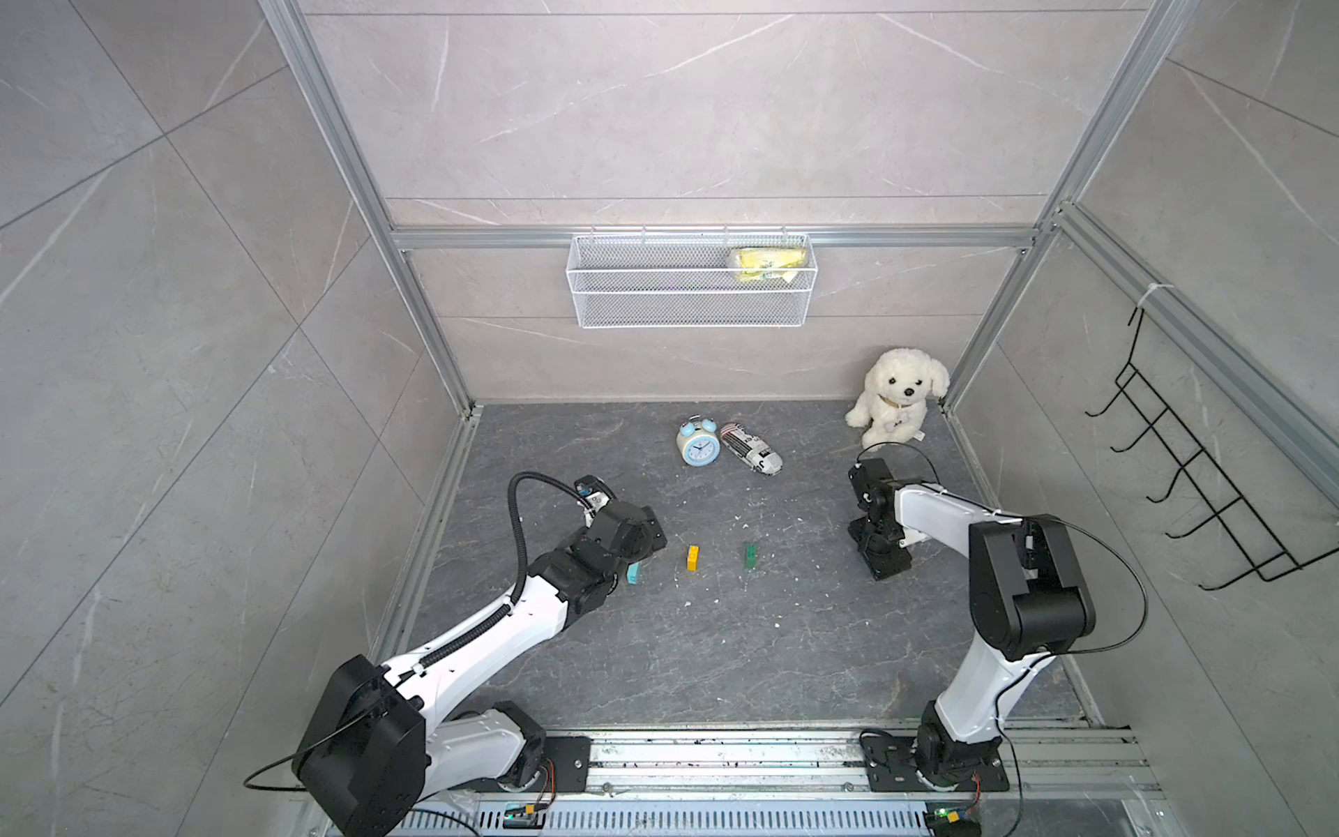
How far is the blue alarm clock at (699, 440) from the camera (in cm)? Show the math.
True size ≈ 11.3 cm
Opposite edges: (699, 415), (699, 466)
Size in the image = 466 - 415 = 51 px
Focal length ≈ 510 px
Distance from the camera = focal length * true size / size in the image = 510 * 11.3 / 51 = 113.0 cm
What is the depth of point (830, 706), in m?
0.806
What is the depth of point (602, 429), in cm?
118.0
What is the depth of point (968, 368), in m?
1.170
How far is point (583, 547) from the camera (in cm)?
63.9
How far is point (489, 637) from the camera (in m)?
0.494
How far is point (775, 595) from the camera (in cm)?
92.3
